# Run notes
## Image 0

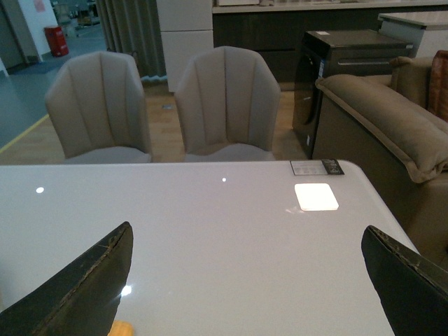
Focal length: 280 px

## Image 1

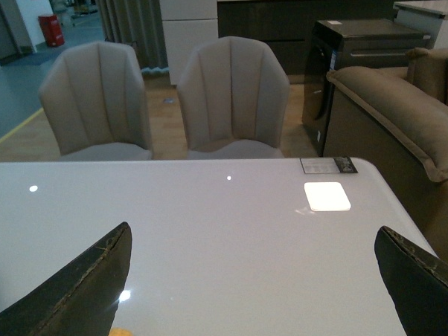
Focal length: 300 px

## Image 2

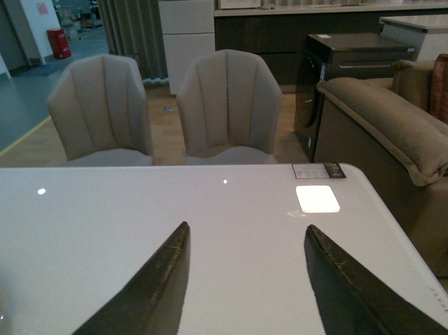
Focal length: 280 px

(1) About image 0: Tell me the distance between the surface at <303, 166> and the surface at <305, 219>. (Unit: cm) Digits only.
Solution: 23.4
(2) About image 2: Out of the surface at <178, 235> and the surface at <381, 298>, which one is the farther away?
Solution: surface at <178, 235>
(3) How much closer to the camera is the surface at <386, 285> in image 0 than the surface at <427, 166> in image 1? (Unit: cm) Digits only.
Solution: 87.1
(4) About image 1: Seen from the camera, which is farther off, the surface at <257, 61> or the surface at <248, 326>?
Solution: surface at <257, 61>
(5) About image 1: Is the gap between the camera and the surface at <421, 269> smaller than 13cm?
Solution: yep
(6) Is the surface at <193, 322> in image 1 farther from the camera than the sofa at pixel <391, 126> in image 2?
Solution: nope
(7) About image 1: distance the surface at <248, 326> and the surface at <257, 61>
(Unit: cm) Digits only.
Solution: 96.1
